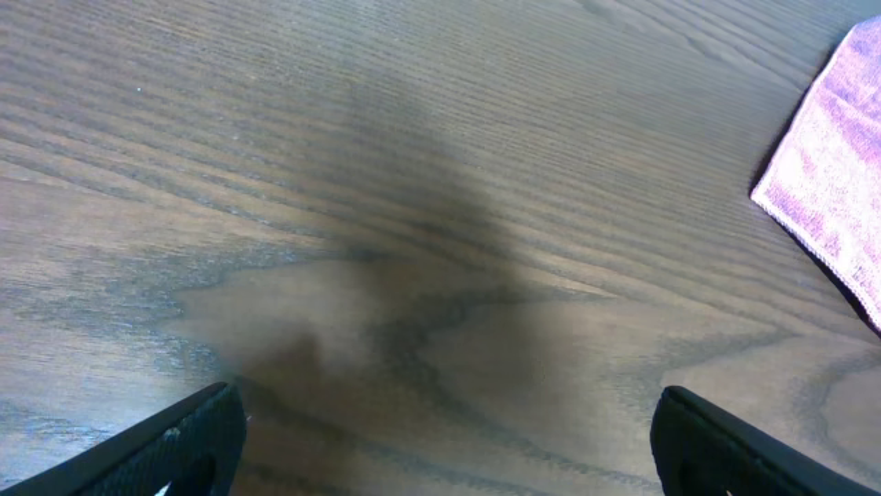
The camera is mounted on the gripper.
- Looking at this frame, how far are the fingertips from the purple terry cloth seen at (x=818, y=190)?
[1] 6.1 in
[2] 3.1 in
[3] 23.8 in
[4] 12.1 in
- [4]
